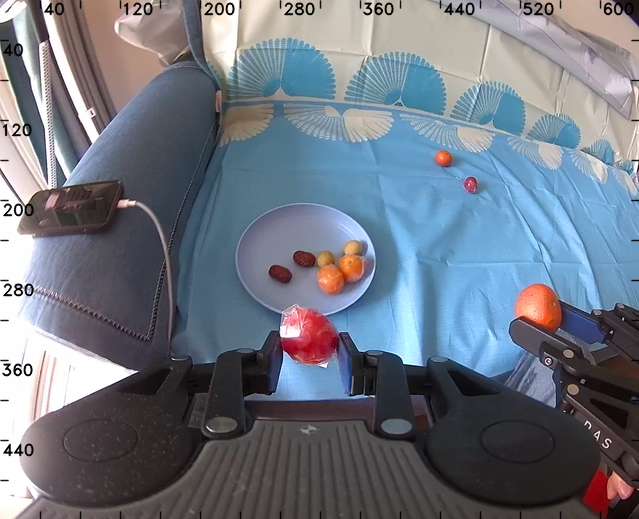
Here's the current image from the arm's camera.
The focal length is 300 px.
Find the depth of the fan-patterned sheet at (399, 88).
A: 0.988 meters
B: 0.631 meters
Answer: B
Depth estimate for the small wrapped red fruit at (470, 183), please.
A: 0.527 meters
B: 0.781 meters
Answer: A
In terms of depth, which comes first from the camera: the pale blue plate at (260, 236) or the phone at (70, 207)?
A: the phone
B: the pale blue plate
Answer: A
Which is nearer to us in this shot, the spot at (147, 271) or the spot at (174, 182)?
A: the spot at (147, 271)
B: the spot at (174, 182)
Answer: A
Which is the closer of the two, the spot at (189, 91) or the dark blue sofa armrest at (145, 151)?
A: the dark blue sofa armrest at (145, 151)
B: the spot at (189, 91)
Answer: A
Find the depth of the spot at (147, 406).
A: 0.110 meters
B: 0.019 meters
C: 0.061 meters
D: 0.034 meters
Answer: C
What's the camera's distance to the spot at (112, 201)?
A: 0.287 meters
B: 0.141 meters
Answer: A
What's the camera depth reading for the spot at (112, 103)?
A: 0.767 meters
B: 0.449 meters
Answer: A
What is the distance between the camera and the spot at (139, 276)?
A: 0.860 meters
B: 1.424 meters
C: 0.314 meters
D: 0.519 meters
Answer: C
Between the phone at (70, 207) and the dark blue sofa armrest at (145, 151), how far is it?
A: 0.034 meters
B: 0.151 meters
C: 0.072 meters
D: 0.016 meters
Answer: B
